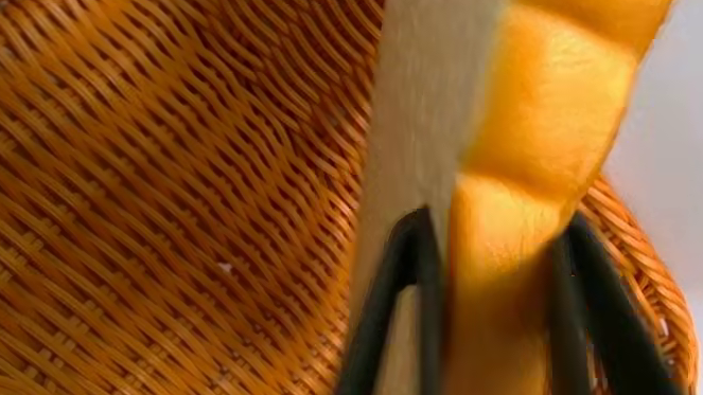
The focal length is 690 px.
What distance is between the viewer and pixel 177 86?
234 mm

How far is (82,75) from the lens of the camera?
217 millimetres

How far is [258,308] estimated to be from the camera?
0.769 feet

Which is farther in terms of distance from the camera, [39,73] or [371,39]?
[371,39]

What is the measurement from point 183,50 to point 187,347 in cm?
9.8

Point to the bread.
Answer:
(523, 81)

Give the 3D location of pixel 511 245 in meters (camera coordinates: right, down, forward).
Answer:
(0.023, 0.007, 0.097)

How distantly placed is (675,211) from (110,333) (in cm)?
19.8

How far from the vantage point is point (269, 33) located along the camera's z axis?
9.42 inches

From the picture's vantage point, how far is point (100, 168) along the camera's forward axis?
213 millimetres

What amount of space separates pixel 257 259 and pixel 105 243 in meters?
0.049

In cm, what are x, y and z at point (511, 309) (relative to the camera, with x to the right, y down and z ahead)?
(2.4, 1.7, 10.0)

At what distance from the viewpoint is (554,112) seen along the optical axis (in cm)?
8.9

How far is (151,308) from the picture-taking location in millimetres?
212

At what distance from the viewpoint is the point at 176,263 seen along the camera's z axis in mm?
220

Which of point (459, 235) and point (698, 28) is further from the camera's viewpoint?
point (698, 28)

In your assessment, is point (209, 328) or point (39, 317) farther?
point (209, 328)

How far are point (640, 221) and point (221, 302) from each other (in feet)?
0.525
